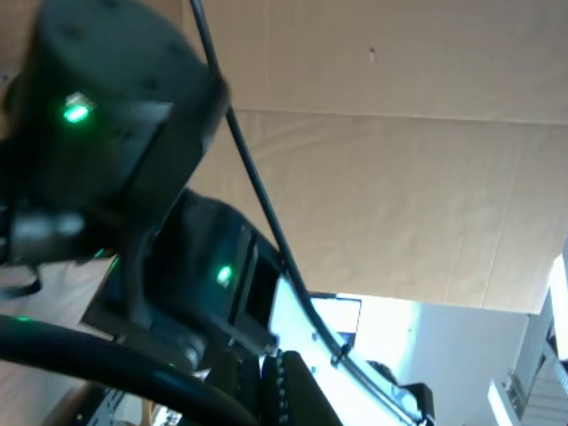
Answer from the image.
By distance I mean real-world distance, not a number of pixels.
Prompt: dist the point at (207, 333) to the point at (159, 295)? Tell me briefly.
Response: approx 2.8 centimetres

Prompt: What's the distance to the point at (520, 330) from the camera position? Tell me briefly.
Response: About 329.5 centimetres from the camera.

Prompt: Which lies at the greater depth: the point at (405, 46) or the point at (207, 333)? Tell me briefly.
Response: The point at (405, 46) lies farther out.

Prompt: Tell me which of the point at (159, 295) and the point at (521, 120) is more distant from the lens. Tell me briefly.
Response: The point at (521, 120) sits farther back.

Prompt: How far are the point at (520, 330) and the point at (250, 212) from each other? Tell me briefly.
Response: 308.3 centimetres or so.

